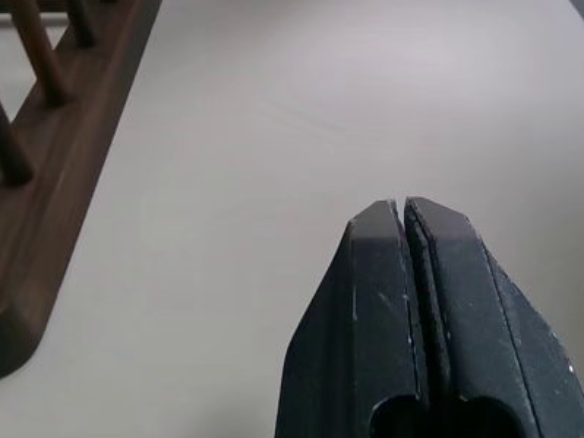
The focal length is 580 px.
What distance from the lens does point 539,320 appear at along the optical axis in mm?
69

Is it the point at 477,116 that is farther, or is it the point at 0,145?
the point at 477,116

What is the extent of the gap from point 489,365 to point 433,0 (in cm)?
27.6

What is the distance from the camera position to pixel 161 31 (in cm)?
28.4

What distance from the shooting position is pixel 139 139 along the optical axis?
0.751ft

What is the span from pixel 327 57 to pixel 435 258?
8.00 inches

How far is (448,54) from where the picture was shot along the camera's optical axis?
26.1 cm

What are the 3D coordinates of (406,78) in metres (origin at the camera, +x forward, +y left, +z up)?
(0.248, -0.050, 0.062)

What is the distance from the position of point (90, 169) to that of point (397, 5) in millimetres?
182

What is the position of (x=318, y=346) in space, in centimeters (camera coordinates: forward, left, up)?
(6.9, -0.3, -1.5)

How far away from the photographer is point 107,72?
0.737ft

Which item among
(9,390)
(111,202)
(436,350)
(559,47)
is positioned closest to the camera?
(436,350)

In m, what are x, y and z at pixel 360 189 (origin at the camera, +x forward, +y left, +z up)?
(0.201, -0.024, 0.010)

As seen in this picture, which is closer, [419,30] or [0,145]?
[0,145]

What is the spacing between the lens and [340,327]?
2.70 inches

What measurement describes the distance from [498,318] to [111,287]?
13.7 cm

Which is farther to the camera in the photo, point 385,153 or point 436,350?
point 385,153

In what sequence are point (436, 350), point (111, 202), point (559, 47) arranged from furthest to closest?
point (559, 47), point (111, 202), point (436, 350)

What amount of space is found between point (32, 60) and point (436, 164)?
14.1cm

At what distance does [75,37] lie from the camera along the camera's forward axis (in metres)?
0.234

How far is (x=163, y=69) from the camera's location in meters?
0.262

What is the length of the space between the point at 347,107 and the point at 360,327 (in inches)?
7.01

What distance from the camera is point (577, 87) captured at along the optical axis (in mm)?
241
